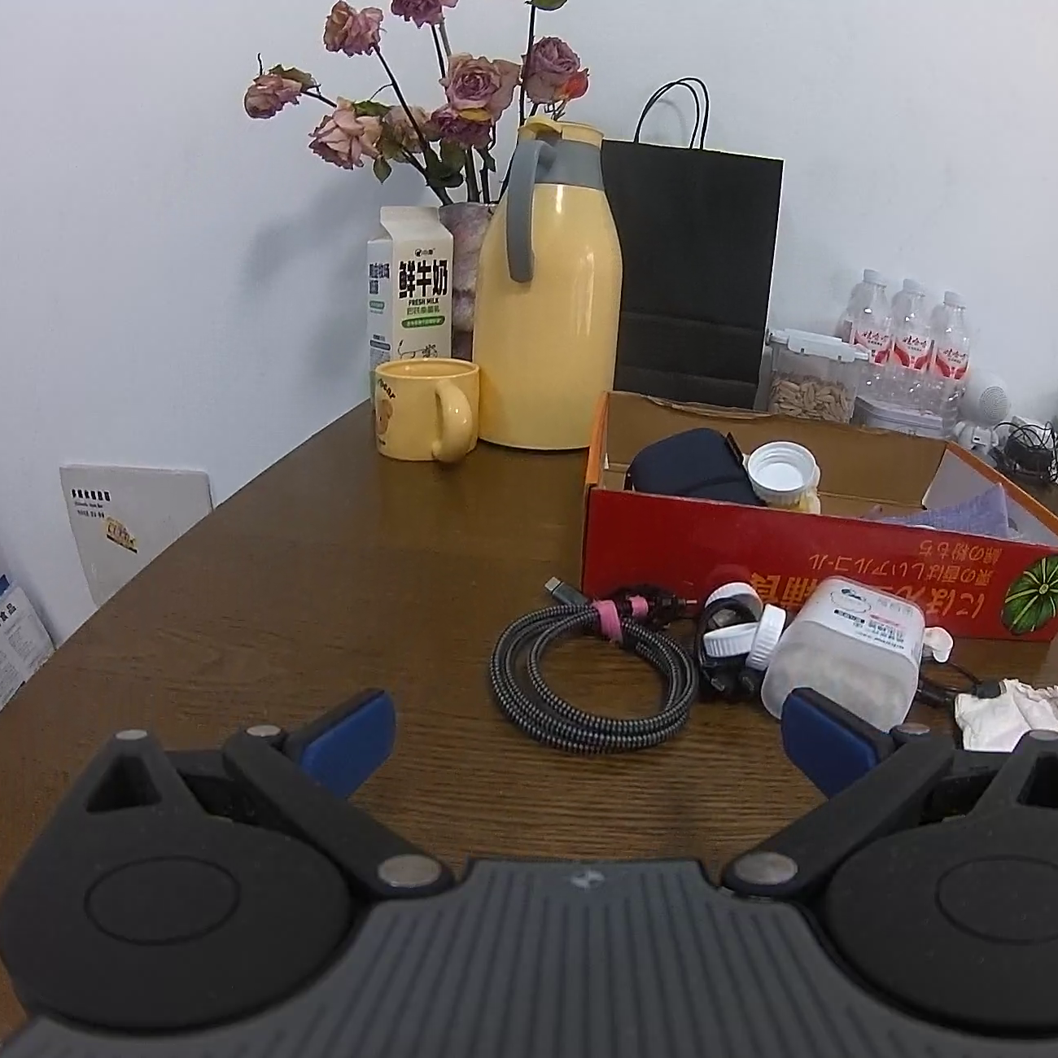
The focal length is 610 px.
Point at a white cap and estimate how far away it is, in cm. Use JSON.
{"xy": [767, 637], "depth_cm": 25.2}
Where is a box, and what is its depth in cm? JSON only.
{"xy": [975, 585], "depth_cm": 30.3}
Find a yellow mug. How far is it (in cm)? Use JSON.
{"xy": [428, 402], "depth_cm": 48.7}
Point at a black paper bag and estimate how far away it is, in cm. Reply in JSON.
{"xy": [695, 215], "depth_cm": 58.9}
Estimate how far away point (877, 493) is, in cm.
51.6
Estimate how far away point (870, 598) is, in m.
0.277
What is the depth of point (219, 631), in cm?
27.6
